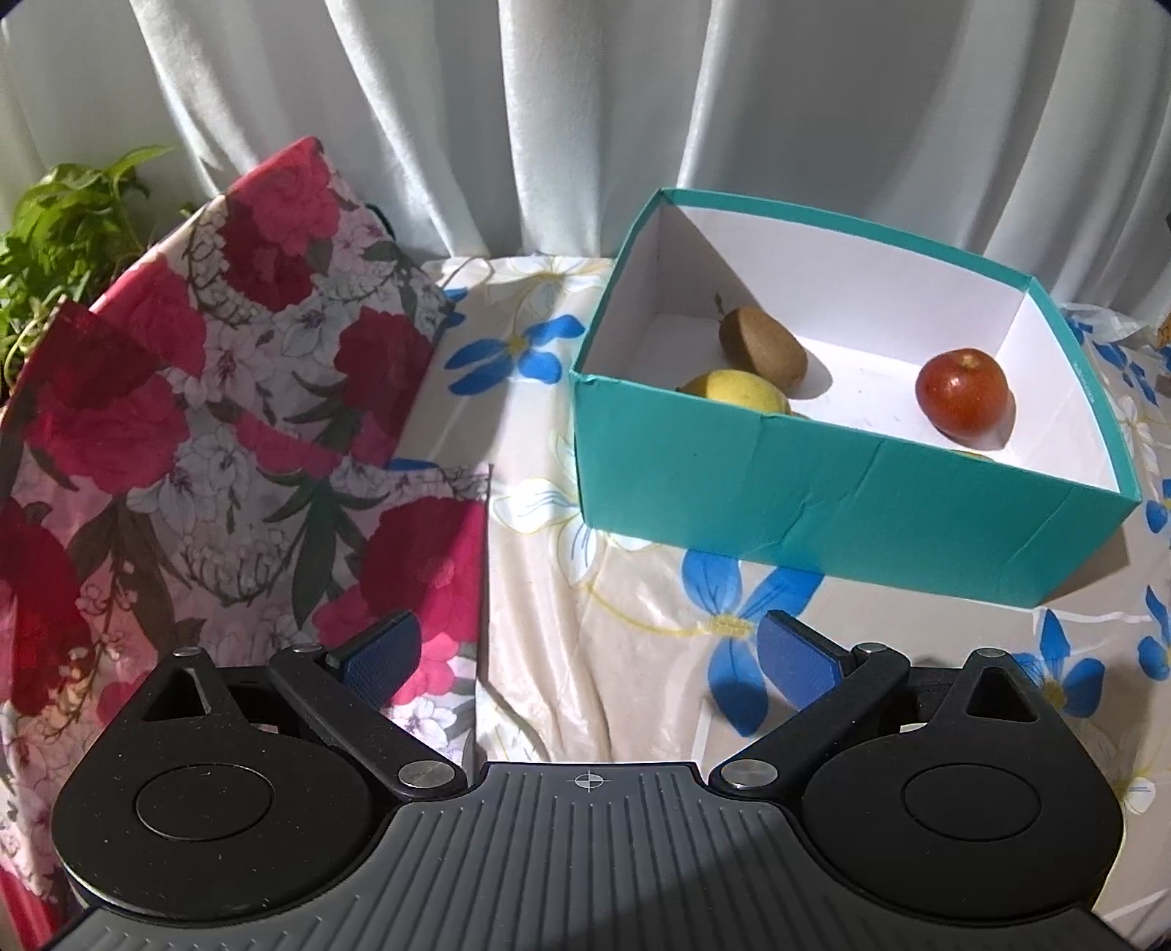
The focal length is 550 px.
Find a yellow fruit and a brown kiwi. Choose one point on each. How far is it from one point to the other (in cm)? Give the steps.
Yellow fruit: at (738, 388), depth ≈ 27.8 cm
Brown kiwi: at (754, 341), depth ≈ 34.0 cm
Offset in the image plane ≈ 5.2 cm
Depth offset = 34.0 - 27.8 = 6.2 cm
Straight-line distance = √(offset in the image plane² + depth offset²) = √(5.2² + 6.2²) = 8.1 cm
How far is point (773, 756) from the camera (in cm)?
6.5
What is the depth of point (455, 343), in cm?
41.0
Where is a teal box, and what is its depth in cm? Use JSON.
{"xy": [855, 490], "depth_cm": 21.4}
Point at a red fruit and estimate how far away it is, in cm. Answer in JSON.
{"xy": [961, 388], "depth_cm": 28.7}
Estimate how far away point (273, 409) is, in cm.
28.0
